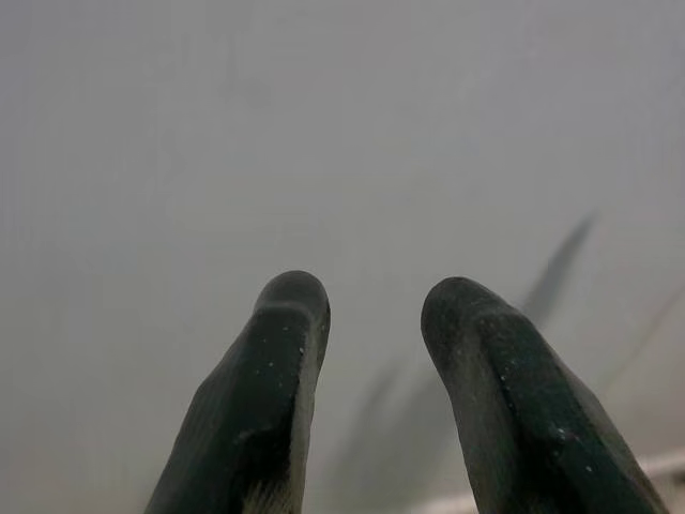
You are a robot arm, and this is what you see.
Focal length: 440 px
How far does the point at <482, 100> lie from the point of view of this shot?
Close to 7.2 in.
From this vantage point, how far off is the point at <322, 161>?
7.6 in.
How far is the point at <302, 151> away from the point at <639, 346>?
13.0 in
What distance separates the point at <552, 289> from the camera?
Depth: 11.0 in.
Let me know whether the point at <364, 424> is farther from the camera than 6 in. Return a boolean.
True
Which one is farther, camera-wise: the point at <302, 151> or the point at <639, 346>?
It's the point at <639, 346>.
